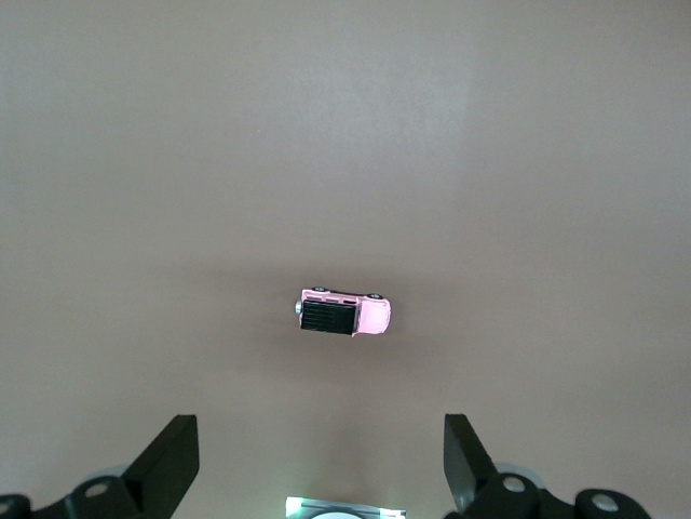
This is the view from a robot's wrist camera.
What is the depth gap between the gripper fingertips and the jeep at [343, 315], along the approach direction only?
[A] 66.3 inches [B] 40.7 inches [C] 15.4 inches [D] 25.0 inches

C

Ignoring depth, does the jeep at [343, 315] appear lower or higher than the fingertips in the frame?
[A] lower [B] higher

B

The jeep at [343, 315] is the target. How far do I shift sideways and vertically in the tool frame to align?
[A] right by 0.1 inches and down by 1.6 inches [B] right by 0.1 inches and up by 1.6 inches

A

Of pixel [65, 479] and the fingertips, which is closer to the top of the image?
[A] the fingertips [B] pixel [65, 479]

A

